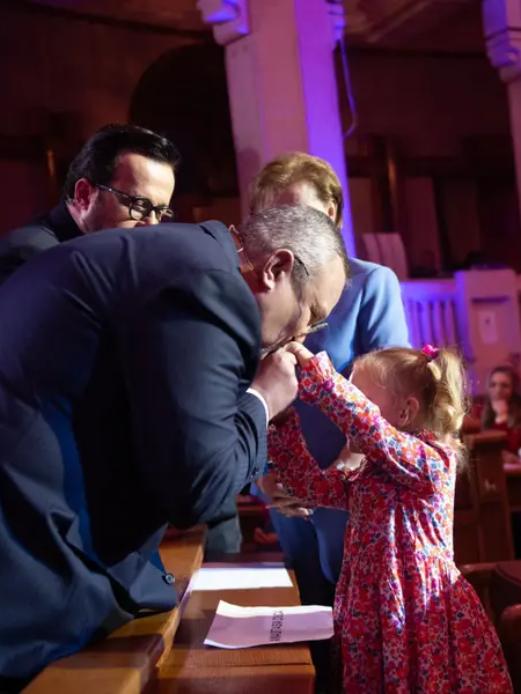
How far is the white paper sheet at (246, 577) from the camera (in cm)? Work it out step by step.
Edges: (191, 579), (290, 577)
True span ≈ 21.2 cm
Apparent span = √((290 - 191)² + (579 - 577)²) = 99 px
Focal length ≈ 1070 px
Depth = focal length × true span / apparent span = 1070 × 21.2 / 99 = 229.1 cm
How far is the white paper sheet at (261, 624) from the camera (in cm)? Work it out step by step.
Edges: (210, 626), (334, 632)
True span ≈ 20.6 cm
Apparent span = √((334 - 210)² + (632 - 626)²) = 124 px
Depth = focal length × true span / apparent span = 1070 × 20.6 / 124 = 177.8 cm
